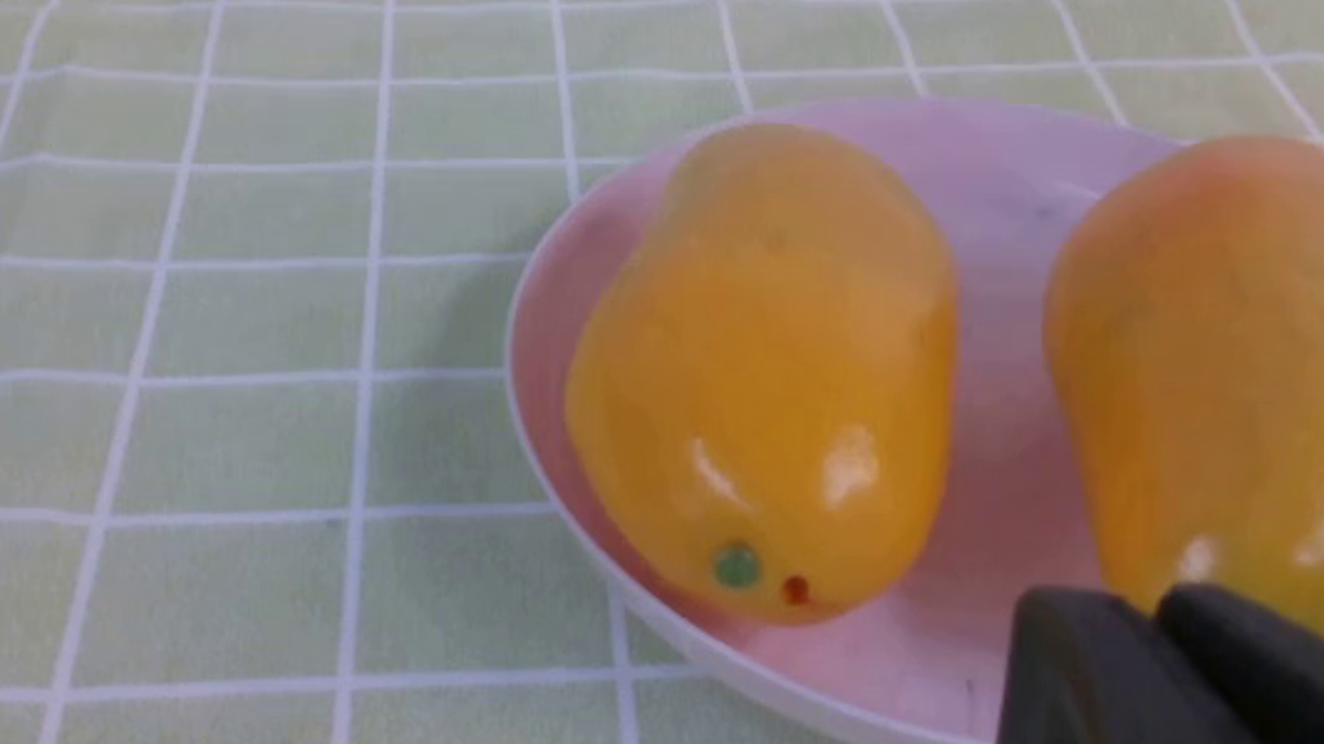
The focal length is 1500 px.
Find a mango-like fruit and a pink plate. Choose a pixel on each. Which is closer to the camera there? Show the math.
Mango-like fruit: pixel (767, 355), depth ≈ 23.2 cm
Pink plate: pixel (898, 678), depth ≈ 25.7 cm
Compare the depths: 23.2 < 25.7
Answer: mango-like fruit
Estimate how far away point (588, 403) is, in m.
0.255
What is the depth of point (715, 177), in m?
0.274
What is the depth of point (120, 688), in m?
0.257
